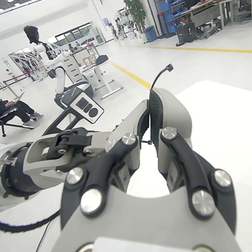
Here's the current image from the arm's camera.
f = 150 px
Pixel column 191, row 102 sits 2 feet from the camera.
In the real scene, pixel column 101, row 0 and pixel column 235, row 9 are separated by 17 feet, point to point.
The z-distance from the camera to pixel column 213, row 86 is 2 feet.
